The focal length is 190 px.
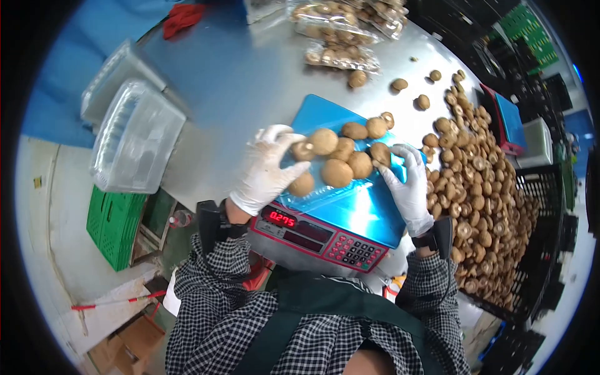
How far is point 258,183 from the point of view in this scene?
0.255 meters

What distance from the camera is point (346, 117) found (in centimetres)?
33.6

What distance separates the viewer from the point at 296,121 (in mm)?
340

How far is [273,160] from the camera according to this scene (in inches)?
10.29

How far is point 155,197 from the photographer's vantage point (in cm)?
107.1

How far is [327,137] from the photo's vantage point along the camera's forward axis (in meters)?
0.304

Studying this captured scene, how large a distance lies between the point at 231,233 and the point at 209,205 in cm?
5.3

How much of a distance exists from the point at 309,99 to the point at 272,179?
0.186 m

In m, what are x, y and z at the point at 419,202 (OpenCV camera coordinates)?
(0.183, 0.023, 0.281)

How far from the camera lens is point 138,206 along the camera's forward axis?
62.6 centimetres

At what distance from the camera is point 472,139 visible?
1.512 ft

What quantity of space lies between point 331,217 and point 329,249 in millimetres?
79

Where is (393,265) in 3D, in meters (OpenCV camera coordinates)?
(0.231, 0.209, 0.459)

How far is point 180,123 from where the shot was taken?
39.3 cm

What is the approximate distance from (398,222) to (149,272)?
1.513 meters

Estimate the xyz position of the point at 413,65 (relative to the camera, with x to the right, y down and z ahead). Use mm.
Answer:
(399, -473, 540)
